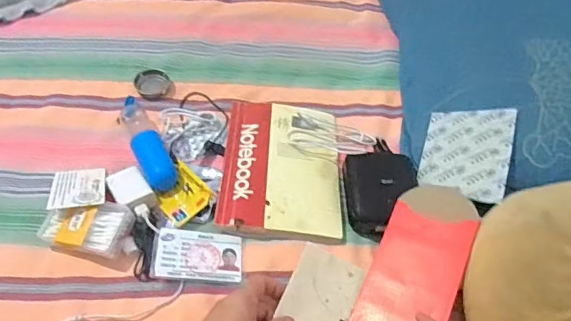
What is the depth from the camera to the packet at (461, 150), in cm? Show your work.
Edges: (421, 156), (511, 155)
True size parallel to the image plane ~ 10.5 cm
Apparent size = sqrt((511 - 421)**2 + (156 - 155)**2) = 90 px
Focal length ~ 470 px
Depth = focal length * true size / apparent size = 470 * 10.5 / 90 = 54.8 cm
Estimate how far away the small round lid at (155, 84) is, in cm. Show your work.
Edges: (133, 83), (172, 83)
True size parallel to the image plane ~ 5.3 cm
Apparent size = 172 - 133 = 39 px
Depth = focal length * true size / apparent size = 470 * 5.3 / 39 = 63.9 cm
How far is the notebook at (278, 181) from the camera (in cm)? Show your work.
Edges: (278, 103), (278, 238)
True size parallel to the image plane ~ 16.3 cm
Apparent size = 238 - 103 = 135 px
Depth = focal length * true size / apparent size = 470 * 16.3 / 135 = 56.7 cm
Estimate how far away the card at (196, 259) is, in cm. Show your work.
Edges: (152, 252), (242, 259)
True size parallel to the image plane ~ 9.2 cm
Apparent size = sqrt((242 - 152)**2 + (259 - 252)**2) = 90 px
Depth = focal length * true size / apparent size = 470 * 9.2 / 90 = 48.0 cm
